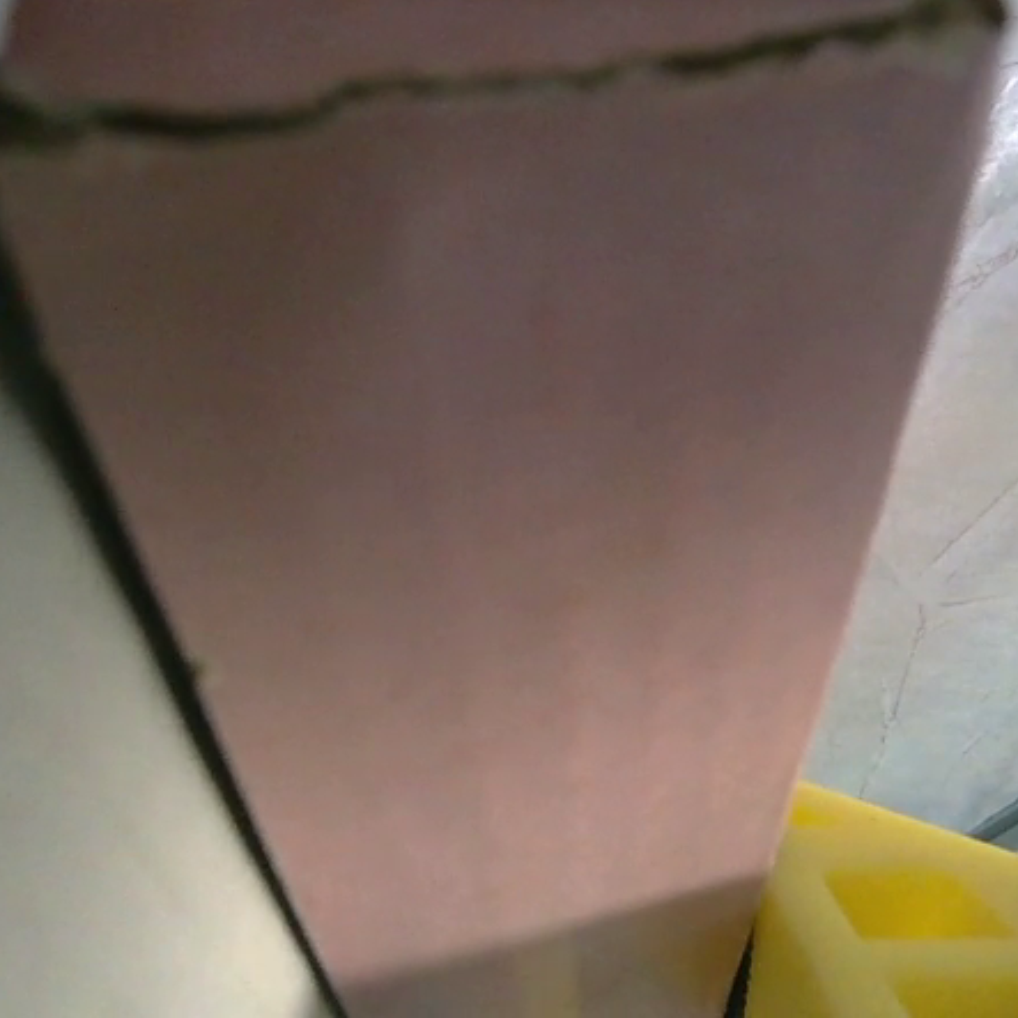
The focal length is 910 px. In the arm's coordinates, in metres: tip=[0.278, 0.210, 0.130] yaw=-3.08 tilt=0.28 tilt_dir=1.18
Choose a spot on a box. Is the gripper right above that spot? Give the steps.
Box: at (575, 430)
Going straight down, the gripper lands at: (629, 262)
Error right in the image ≈ 0.002 m
Error up in the image ≈ 0.061 m (measured parallel to the ground, though from here the point appears below the landing spot)
Image right, in the arm's axes = (cos(yaw), sin(yaw)) = (cos(-3.08), sin(-3.08)) = (-0.998, -0.062)
Image up, in the arm's axes = (-sin(yaw), cos(yaw)) = (0.062, -0.998)
Move = error right × image right + error up × image up = 0.002 × (-0.998, -0.062) + 0.061 × (0.062, -0.998) = (0.002, -0.061) m
Target = tip + move = (0.278, 0.210) + (0.002, -0.061) = (0.280, 0.149) m
Distance to move = √(0.002² + (-0.061)²) = 0.061 m
Lined up (within 0.02 m)? 0.061 ≥ 0.02, so no
